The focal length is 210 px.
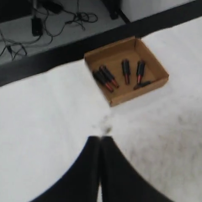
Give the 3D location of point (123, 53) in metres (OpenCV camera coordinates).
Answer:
(0.064, -0.137, 0.589)

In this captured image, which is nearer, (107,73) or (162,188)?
(162,188)

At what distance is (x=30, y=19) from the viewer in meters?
1.839

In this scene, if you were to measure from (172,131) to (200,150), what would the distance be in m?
0.068

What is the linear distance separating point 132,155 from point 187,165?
0.363ft

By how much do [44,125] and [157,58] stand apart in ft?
1.189

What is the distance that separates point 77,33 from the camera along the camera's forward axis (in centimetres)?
175.2

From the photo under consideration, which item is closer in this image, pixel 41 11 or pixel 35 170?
pixel 35 170

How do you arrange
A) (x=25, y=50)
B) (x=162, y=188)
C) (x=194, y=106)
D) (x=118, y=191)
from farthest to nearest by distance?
(x=25, y=50)
(x=194, y=106)
(x=162, y=188)
(x=118, y=191)

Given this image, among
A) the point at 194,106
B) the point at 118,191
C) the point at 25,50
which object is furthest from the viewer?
the point at 25,50

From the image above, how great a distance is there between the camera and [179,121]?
495 mm

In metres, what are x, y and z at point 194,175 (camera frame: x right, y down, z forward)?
(0.187, 0.148, 0.431)

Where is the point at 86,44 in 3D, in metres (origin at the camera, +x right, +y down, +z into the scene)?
(-0.044, -0.175, 0.635)

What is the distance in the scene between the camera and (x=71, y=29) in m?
1.777

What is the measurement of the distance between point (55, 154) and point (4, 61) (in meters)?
1.352

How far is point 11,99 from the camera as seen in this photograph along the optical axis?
526 millimetres

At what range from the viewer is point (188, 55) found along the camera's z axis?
60.2cm

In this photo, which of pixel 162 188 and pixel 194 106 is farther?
pixel 194 106

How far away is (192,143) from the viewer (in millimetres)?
466

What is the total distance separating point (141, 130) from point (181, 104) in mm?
126

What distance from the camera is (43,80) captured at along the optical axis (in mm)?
557

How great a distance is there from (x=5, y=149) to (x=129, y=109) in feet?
0.967

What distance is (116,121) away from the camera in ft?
1.619
